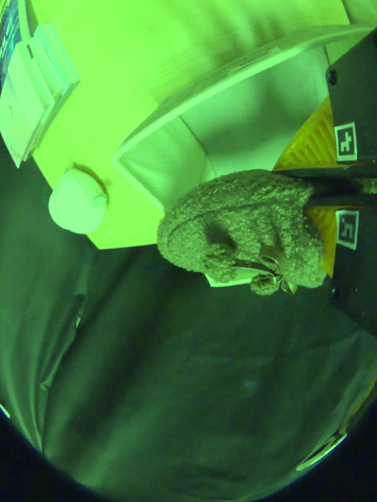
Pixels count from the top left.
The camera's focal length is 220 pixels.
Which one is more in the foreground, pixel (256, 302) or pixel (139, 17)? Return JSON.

{"estimate": "pixel (139, 17)"}

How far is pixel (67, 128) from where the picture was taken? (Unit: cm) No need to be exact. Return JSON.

{"estimate_cm": 32}

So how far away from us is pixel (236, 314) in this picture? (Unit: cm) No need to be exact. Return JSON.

{"estimate_cm": 47}

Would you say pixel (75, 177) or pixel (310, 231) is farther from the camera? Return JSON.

{"estimate": "pixel (75, 177)"}

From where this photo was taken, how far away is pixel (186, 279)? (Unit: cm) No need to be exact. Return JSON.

{"estimate_cm": 59}

